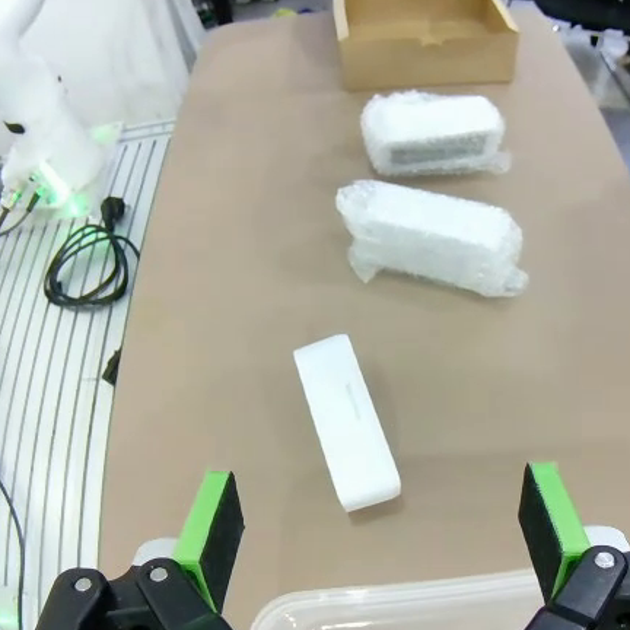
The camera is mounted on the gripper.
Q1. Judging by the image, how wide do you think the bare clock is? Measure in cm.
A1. 4.7 centimetres wide.

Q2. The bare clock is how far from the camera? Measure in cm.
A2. Estimated at 39.7 centimetres.

